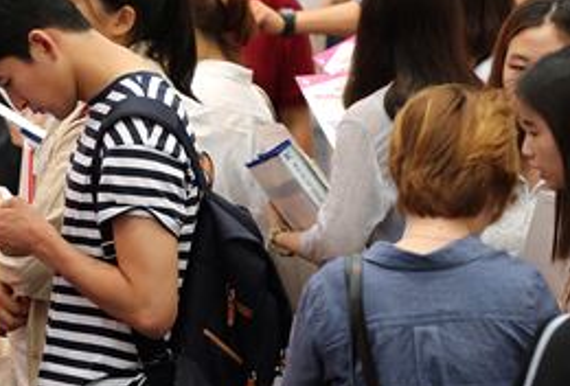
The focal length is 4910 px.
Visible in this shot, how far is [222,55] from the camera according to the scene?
11671mm

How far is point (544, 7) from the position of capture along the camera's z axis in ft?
33.3

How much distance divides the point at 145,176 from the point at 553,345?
146 cm

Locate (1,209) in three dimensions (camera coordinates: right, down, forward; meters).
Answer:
(-0.48, 0.03, 8.21)

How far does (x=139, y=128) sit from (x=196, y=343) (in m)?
0.53

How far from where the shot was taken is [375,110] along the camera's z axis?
1000cm

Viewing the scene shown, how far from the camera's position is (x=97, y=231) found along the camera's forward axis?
8.37 m

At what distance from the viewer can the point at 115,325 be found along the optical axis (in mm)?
8413

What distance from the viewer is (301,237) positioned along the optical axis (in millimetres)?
10238

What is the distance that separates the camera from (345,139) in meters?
9.93

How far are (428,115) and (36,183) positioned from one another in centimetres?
174

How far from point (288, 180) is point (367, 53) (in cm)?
32

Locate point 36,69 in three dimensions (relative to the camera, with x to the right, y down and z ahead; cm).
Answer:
(-42, -21, 830)

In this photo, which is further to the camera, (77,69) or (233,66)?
(233,66)

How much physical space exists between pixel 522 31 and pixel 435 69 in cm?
20

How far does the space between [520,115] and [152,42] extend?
1.38 meters

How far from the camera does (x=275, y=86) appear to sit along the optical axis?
13368mm

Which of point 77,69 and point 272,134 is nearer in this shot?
point 77,69

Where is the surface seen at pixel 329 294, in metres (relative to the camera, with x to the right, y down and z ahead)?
(0.07, 0.16, 7.82)

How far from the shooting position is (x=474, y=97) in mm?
7953
